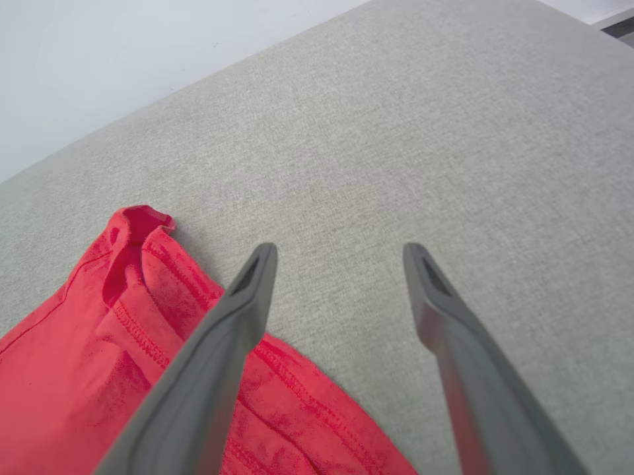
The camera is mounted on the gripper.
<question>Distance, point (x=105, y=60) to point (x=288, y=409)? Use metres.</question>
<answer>0.611 m</answer>
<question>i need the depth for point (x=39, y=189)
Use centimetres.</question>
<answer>36.9 cm</answer>
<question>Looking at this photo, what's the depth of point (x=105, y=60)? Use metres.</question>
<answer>0.520 m</answer>
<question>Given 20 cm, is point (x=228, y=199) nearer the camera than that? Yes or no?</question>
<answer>no</answer>
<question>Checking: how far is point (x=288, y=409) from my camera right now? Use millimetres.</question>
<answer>156 mm</answer>
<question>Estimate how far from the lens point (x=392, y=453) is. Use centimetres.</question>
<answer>13.5 cm</answer>
